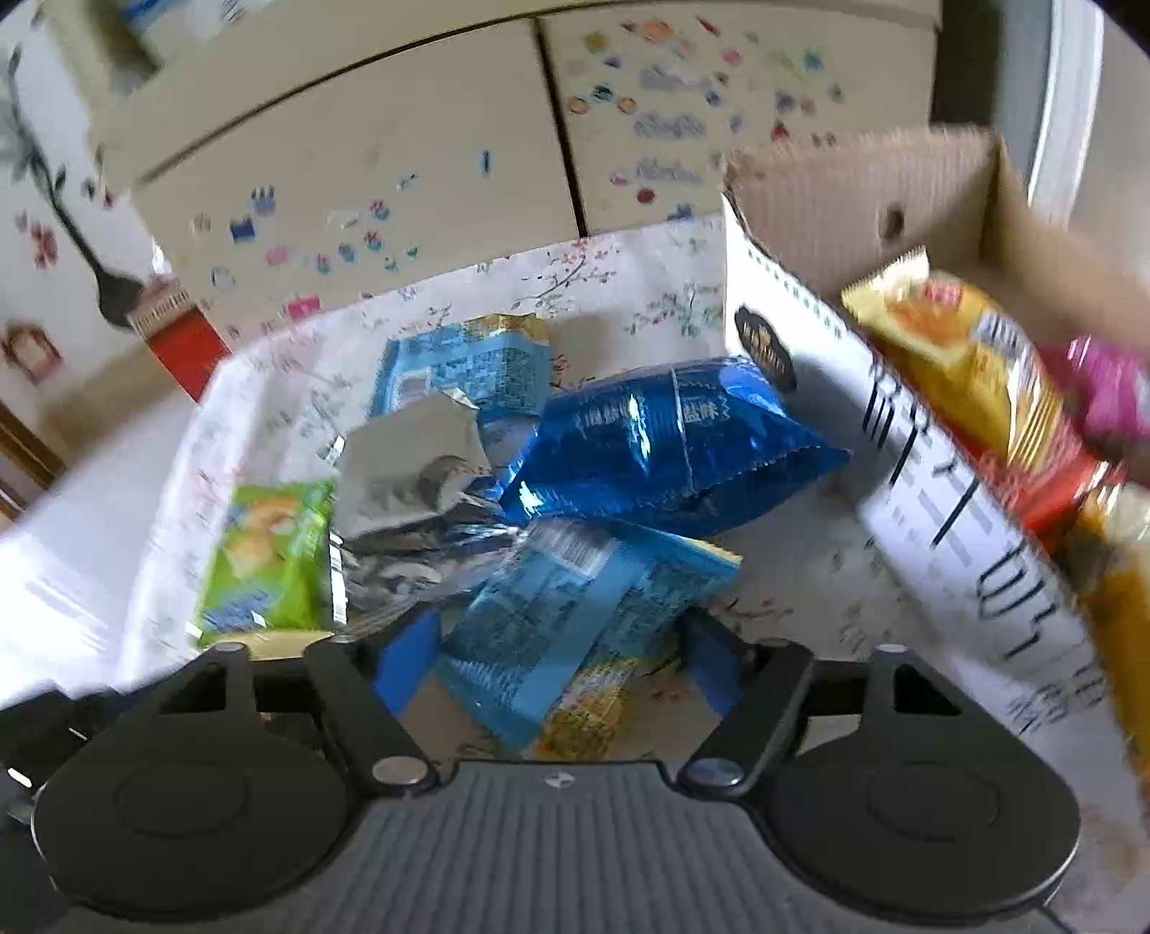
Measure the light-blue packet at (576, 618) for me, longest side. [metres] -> Approx. 0.077 metres
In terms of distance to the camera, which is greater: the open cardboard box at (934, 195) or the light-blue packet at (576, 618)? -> The open cardboard box
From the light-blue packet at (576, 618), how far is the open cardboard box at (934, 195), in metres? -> Approx. 0.254 metres
